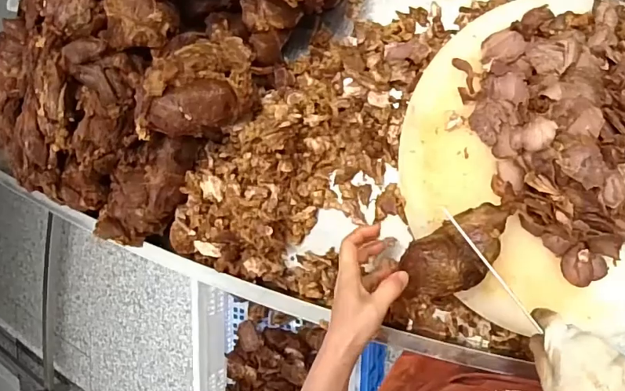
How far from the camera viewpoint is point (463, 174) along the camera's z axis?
552mm

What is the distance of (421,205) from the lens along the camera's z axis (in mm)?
569

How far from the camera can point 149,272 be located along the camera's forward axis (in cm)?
175.7

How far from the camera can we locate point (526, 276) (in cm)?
53.1

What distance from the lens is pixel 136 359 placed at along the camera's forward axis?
1830mm

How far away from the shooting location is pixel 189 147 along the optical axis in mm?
648

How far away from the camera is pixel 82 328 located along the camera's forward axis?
6.338 ft

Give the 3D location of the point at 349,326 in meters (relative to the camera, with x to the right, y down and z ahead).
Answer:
(0.033, 0.128, 0.464)

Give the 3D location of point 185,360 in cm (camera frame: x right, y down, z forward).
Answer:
(-51.0, 61.1, 173.5)

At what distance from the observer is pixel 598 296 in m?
0.491

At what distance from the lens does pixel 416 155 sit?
575 millimetres

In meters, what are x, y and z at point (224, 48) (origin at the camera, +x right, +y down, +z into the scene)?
(-0.116, -0.178, 0.581)
